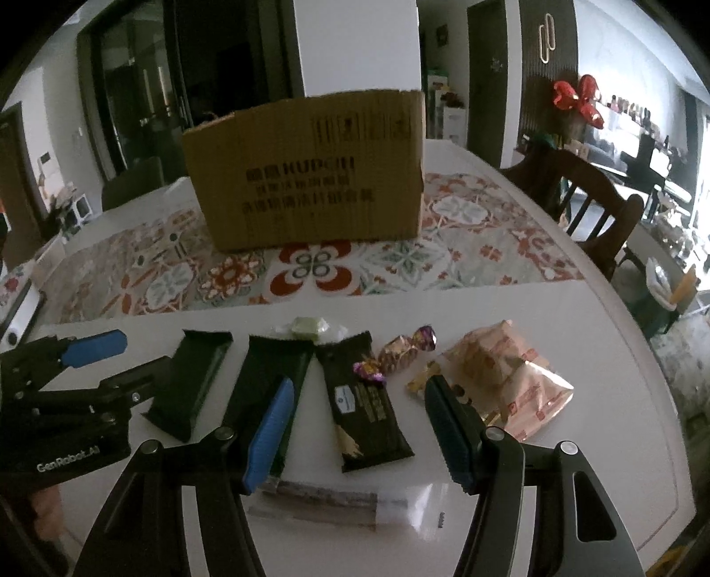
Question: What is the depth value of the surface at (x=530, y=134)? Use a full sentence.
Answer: The surface at (x=530, y=134) has a depth from the camera of 174.9 centimeters.

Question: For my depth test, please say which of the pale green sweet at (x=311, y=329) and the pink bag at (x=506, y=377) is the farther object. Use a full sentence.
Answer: Of the pair the pale green sweet at (x=311, y=329) and the pink bag at (x=506, y=377), the one farther out is the pale green sweet.

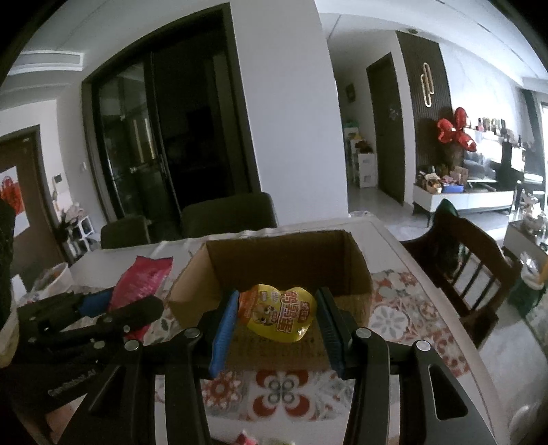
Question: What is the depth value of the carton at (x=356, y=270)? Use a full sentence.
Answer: The carton at (x=356, y=270) has a depth from the camera of 26.0 centimeters.

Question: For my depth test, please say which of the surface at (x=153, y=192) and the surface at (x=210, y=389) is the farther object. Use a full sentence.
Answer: Of the pair the surface at (x=153, y=192) and the surface at (x=210, y=389), the one farther out is the surface at (x=153, y=192).

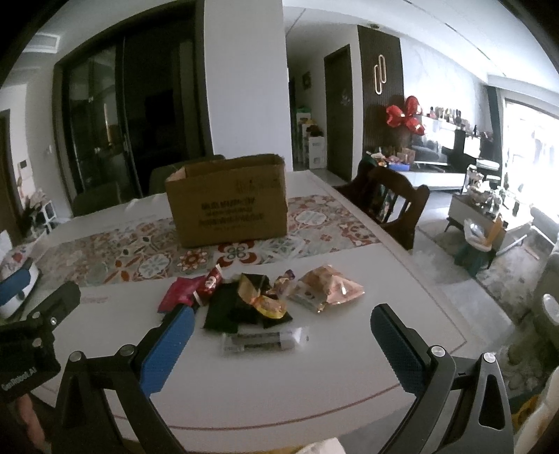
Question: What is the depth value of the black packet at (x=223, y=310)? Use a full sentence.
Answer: The black packet at (x=223, y=310) has a depth from the camera of 28.1 centimeters.

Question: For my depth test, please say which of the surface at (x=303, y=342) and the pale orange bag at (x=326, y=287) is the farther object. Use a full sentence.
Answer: Of the pair the surface at (x=303, y=342) and the pale orange bag at (x=326, y=287), the one farther out is the pale orange bag at (x=326, y=287).

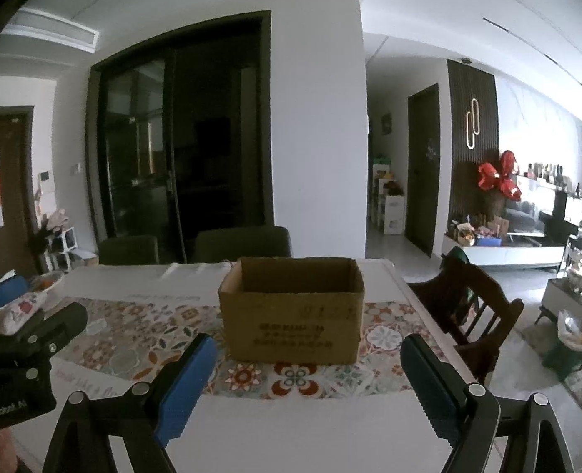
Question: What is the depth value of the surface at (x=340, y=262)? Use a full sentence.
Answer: The surface at (x=340, y=262) has a depth from the camera of 50.1 centimeters.

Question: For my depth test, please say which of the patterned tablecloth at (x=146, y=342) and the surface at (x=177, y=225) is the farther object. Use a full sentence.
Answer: Of the pair the patterned tablecloth at (x=146, y=342) and the surface at (x=177, y=225), the one farther out is the surface at (x=177, y=225).

